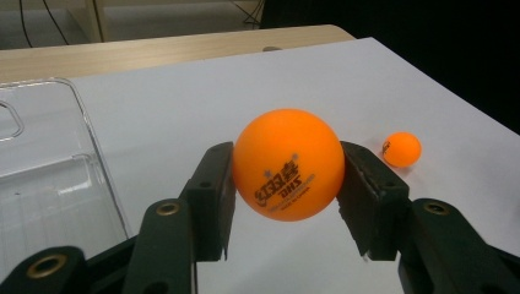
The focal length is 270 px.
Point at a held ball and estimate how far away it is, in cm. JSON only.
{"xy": [402, 148], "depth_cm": 28.8}
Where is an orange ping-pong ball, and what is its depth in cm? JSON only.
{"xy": [288, 164], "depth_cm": 6.8}
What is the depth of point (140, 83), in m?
0.30
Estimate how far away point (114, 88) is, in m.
0.28
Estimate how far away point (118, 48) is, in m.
0.37
